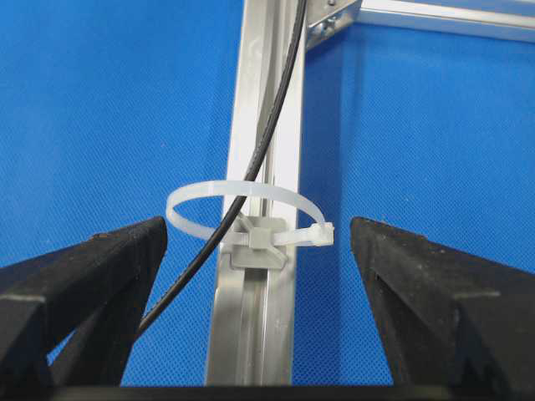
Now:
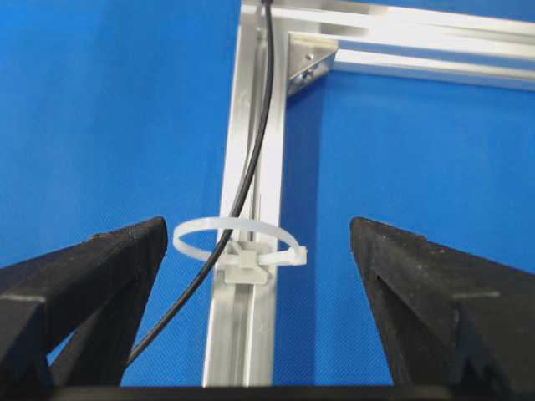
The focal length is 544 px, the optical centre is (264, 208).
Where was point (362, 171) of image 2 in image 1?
[393, 138]
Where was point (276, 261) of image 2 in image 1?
[295, 241]
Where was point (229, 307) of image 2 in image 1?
[237, 297]
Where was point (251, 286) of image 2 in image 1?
[264, 271]
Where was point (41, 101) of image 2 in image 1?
[17, 55]
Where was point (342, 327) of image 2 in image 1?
[372, 322]
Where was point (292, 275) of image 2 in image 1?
[316, 258]
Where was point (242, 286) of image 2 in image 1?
[253, 271]
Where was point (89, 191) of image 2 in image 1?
[72, 159]
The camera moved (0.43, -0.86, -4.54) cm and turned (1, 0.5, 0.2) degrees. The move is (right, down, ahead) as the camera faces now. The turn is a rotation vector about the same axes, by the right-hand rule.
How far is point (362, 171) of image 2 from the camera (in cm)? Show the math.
Same point in image 1: (393, 138)
Lens distortion: small
Corrected for the turn = (393, 138) rotated by (-1, -0.5, -0.2) degrees = (388, 147)
Shift in x = 388 − 362 = 26 px
Pixels from centre = 388 − 264 = 124 px
Depth = (focal length × move right − pixels from centre × move ahead) / shift = (544 × 0.43 − 124 × (-4.54)) / 26 = (233.92 − (-562.96)) / 26 = 796.88 / 26 = 30.6 cm
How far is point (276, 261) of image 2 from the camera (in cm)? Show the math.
Same point in image 1: (295, 241)
Lens distortion: small
Corrected for the turn = (295, 241) rotated by (-1, -0.5, -0.2) degrees = (290, 250)
Shift in x = 290 − 276 = 14 px
Pixels from centre = 290 − 264 = 26 px
Depth = (focal length × move right − pixels from centre × move ahead) / shift = (544 × 0.43 − 26 × (-4.54)) / 14 = (233.92 − (-118.04)) / 14 = 351.96 / 14 = 25.1 cm
